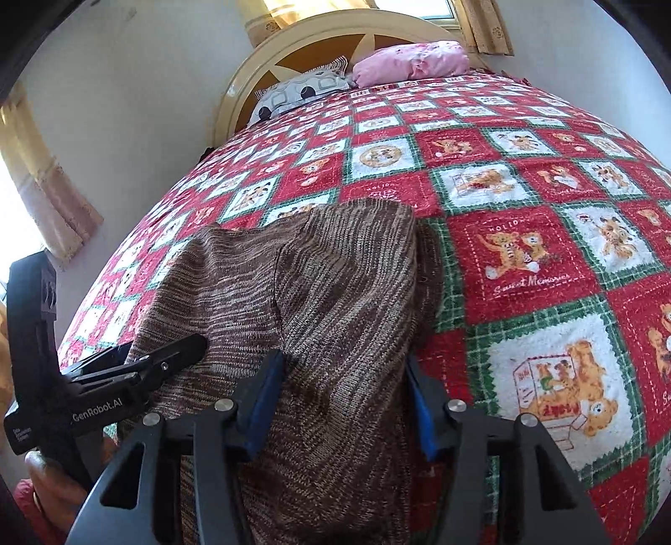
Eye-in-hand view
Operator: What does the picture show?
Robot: Black grippers are at a brown knitted item on a bed with a patchwork cover decorated with teddy bears.
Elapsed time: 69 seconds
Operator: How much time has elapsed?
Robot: 69 seconds
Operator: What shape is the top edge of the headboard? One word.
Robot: Curved
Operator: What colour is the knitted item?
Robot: The knitted item is brown.
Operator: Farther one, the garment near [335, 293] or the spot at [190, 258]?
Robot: the spot at [190, 258]
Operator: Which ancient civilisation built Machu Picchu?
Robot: Machu Picchu was built by the Inca.
